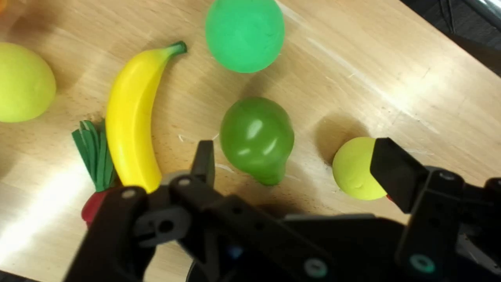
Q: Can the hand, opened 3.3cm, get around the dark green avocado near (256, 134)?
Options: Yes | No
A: No
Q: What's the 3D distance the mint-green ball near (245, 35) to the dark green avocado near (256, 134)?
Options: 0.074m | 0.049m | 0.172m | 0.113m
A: 0.074m
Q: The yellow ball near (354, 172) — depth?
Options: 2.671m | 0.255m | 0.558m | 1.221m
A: 0.255m
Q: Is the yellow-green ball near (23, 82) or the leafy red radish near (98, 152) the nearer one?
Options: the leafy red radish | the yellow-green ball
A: the yellow-green ball
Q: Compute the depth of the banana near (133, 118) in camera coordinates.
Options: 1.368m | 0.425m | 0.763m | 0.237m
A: 0.237m
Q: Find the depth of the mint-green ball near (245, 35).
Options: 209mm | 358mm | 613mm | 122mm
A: 209mm
